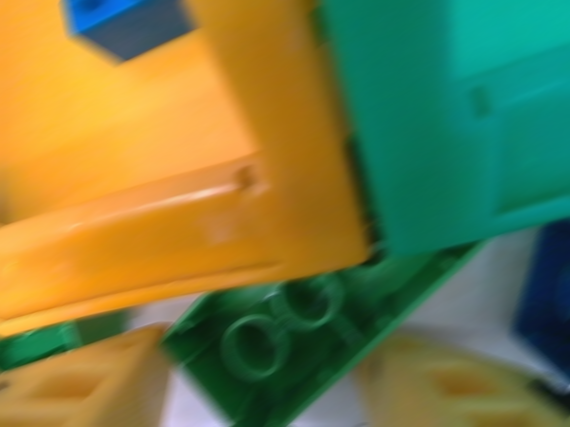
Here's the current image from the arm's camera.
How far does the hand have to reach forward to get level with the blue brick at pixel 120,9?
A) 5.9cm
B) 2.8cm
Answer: B)
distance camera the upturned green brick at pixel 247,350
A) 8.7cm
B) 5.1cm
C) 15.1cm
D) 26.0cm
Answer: A)
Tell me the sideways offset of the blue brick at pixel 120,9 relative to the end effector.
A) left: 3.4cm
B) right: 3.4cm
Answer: A)
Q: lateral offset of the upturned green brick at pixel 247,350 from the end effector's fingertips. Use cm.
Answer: left: 0.5cm
